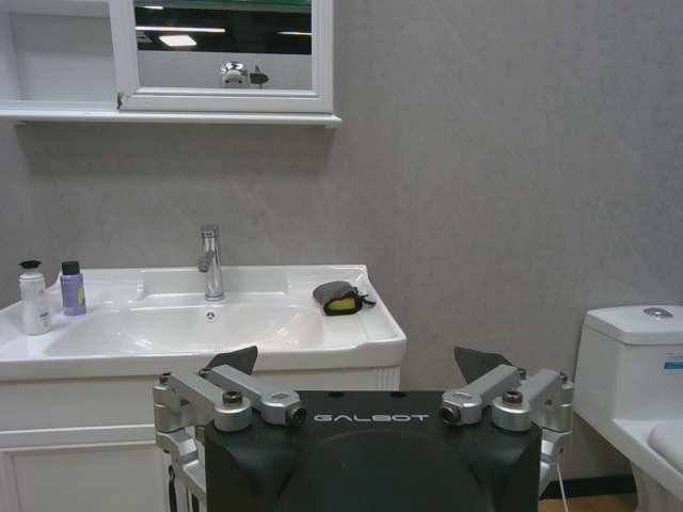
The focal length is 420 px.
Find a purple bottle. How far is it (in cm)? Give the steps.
Position in the image: (72, 277)
Opposite edges: (69, 262), (75, 315)
Apparent span = sqrt((75 - 69)**2 + (315 - 262)**2) = 53 px
True span ~ 12.0 cm
Depth = focal length * true span / apparent span = 420 * 12.0 / 53 = 95.1 cm
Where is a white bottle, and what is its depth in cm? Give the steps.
Position in the image: (32, 282)
Opposite edges: (30, 260), (38, 334)
Apparent span = sqrt((38 - 30)**2 + (334 - 260)**2) = 74 px
True span ~ 14.9 cm
Depth = focal length * true span / apparent span = 420 * 14.9 / 74 = 84.6 cm
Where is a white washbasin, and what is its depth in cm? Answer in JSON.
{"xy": [151, 317], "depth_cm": 100.8}
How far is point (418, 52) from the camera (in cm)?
106.3
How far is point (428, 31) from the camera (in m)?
1.055
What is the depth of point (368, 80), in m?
1.065
